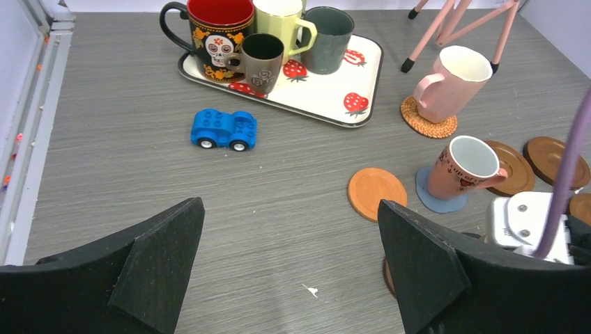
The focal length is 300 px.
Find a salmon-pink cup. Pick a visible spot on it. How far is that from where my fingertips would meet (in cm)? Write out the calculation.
Where the fingertips would meet: at (289, 205), depth: about 14.9 cm
Salmon-pink cup: at (466, 170), depth: about 38.3 cm
Ahead = object depth - fingertip depth = 38.3 - 14.9 = 23.4 cm
Right of the fingertips: about 22.2 cm
Down from the fingertips: about -1.5 cm
Straight-line distance = sqrt(ahead^2 + right^2 + down^2) = sqrt(23.4^2 + 22.2^2 + (-1.5)^2) = 32.3 cm
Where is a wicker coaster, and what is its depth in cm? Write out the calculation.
Pixel: (433, 130)
Edge pixels: (400, 107), (453, 132)
Apparent size = sqrt((453 - 400)^2 + (132 - 107)^2) = 59 px
Physical size: about 10.5 cm
Distance = focal length * physical size / apparent size = 300 * 10.5 / 59 = 53.4 cm
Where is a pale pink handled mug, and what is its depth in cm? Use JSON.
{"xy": [446, 90], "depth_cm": 46.7}
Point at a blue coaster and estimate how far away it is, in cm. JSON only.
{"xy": [442, 207], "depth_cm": 45.2}
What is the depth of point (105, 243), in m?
0.088
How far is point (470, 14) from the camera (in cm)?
80.3
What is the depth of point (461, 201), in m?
0.462
